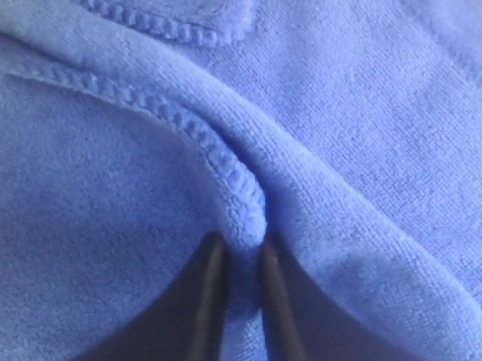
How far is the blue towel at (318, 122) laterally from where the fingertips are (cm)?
2.4 to the right
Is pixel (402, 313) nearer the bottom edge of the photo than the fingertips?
yes
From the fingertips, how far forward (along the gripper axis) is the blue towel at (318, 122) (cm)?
1.5
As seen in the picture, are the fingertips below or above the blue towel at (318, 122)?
below
